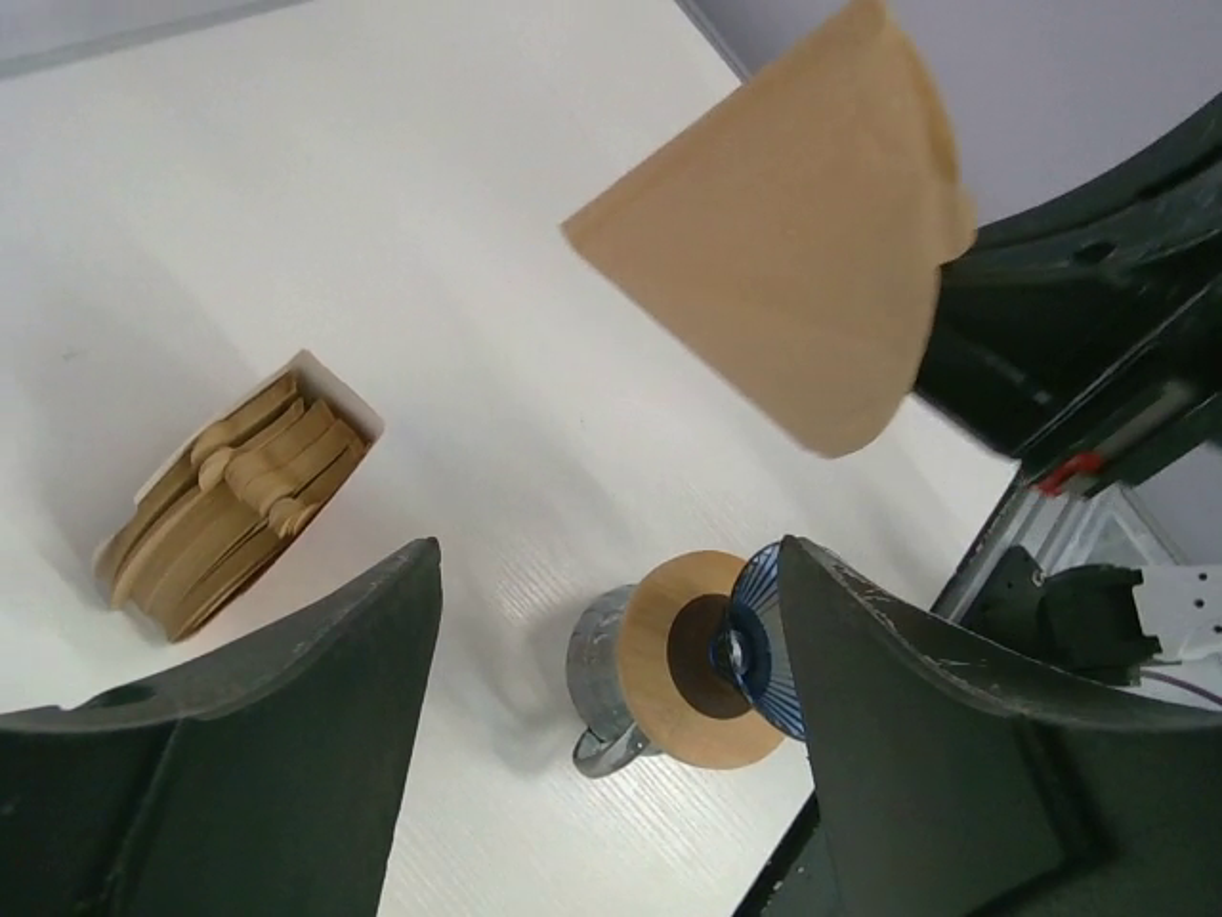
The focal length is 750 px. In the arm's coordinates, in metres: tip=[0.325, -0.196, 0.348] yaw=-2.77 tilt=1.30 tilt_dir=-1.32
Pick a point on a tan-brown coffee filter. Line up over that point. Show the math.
Tan-brown coffee filter: at (787, 234)
Where the gripper would land: (384, 698)
Gap right in the picture ≈ 0.047 m
Gap up in the picture ≈ 0.088 m
Picture right, in the arm's axes = (cos(yaw), sin(yaw)) = (cos(-2.77), sin(-2.77)) = (-0.932, -0.363)
Picture up, in the arm's axes = (-sin(yaw), cos(yaw)) = (0.363, -0.932)
Move = gap right × picture right + gap up × picture up = 0.047 × (-0.932, -0.363) + 0.088 × (0.363, -0.932) = (-0.012, -0.099) m
Target = tip + move = (0.325, -0.196) + (-0.012, -0.099) = (0.313, -0.295) m
Distance to move = √((-0.012)² + (-0.099)²) = 0.100 m
Lined up to begin with (within 0.02 m)? 0.100 ≥ 0.02, so no
